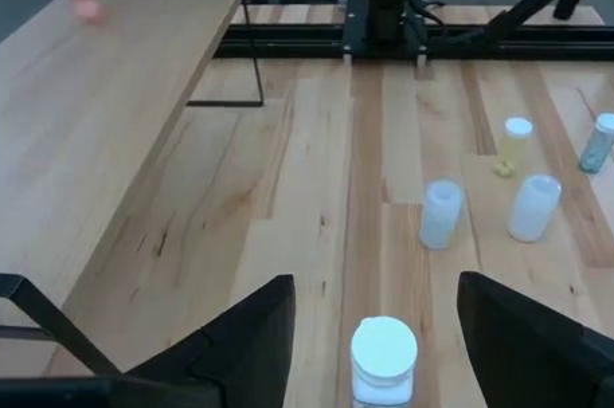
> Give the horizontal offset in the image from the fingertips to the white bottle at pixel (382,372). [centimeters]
right by 1.6
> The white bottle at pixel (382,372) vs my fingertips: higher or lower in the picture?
lower
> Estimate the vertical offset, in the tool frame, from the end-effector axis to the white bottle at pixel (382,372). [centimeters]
down by 11.1
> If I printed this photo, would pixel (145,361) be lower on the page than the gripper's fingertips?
yes
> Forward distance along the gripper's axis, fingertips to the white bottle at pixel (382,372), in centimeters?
10.6
